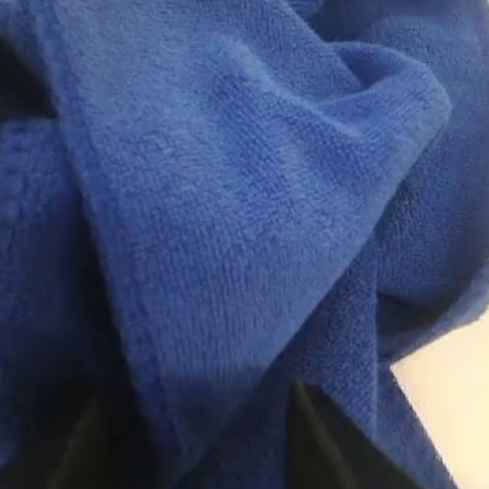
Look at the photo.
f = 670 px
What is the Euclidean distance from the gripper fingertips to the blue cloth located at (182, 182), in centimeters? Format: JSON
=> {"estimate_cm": 4.5}
